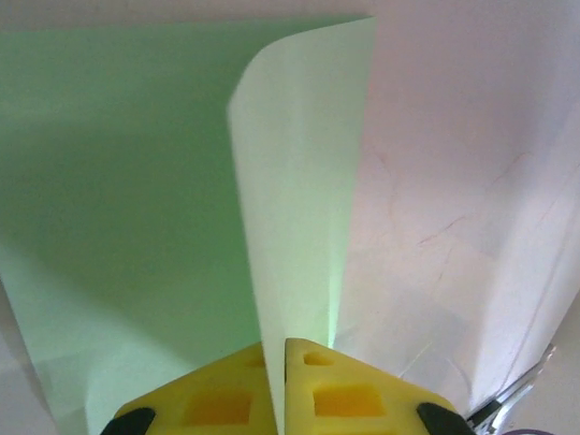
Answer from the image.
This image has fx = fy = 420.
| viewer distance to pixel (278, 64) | 10.1 centimetres |
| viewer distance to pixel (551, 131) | 24.2 centimetres |
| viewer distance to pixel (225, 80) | 9.3 centimetres |
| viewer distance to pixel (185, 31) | 8.2 centimetres |
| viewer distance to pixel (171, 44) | 8.2 centimetres |
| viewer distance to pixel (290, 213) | 12.6 centimetres |
